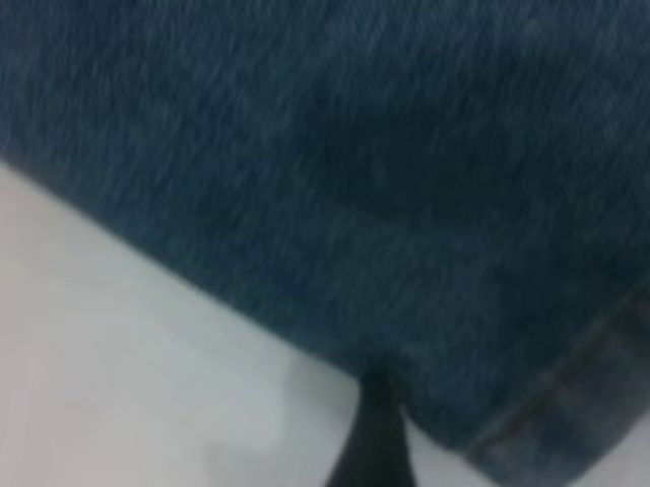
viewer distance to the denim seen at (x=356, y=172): 10.9 centimeters
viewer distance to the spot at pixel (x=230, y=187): 10.8 centimeters
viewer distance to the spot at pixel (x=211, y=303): 12.6 centimeters
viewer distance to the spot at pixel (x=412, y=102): 10.7 centimeters
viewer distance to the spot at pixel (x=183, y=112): 10.6 centimeters
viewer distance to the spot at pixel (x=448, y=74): 10.5 centimeters
